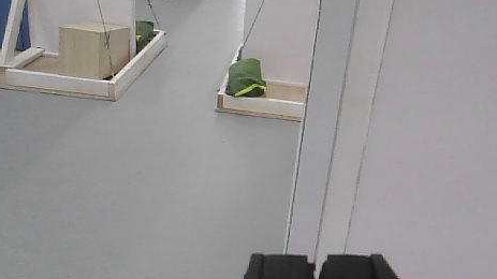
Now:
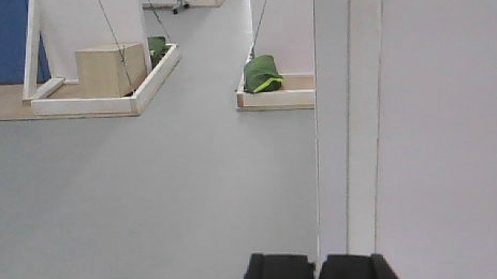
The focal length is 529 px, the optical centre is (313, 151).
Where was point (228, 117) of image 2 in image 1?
[206, 117]
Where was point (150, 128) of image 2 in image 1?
[125, 116]
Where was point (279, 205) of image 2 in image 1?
[244, 217]
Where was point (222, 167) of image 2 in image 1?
[192, 169]
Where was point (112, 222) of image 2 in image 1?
[71, 212]
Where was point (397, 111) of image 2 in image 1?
[373, 196]
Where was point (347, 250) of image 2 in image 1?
out of view
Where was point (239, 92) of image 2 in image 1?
[221, 93]
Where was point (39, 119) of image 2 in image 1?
[11, 89]
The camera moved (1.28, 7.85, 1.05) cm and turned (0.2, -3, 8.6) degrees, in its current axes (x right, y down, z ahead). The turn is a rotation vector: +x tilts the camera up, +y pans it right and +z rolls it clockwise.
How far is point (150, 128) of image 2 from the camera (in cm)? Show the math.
In image 1: (125, 116)
Lens distortion: small
Corrected for the turn = (125, 116) rotated by (-0.2, 3, -8.6) degrees = (153, 144)
Disparity in y = 144 - 128 = 16 px
Pixels from centre = 144 - 151 = -7 px
Depth = (focal length · move down - pixels from centre · move ahead) / disparity = (529 · 7.85 - (-7) · 1.05) / 16 = (4152.65 - (-7.35)) / 16 = 4160 / 16 = 260.0 cm
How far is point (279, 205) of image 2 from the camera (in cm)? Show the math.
In image 1: (244, 217)
Lens distortion: small
Corrected for the turn = (244, 217) rotated by (-0.2, 3, -8.6) degrees = (283, 226)
Disparity in y = 226 - 205 = 21 px
Pixels from centre = 226 - 151 = 75 px
Depth = (focal length · move down - pixels from centre · move ahead) / disparity = (529 · 7.85 - 75 · 1.05) / 21 = (4152.65 - 78.75) / 21 = 4073.9 / 21 = 194.0 cm
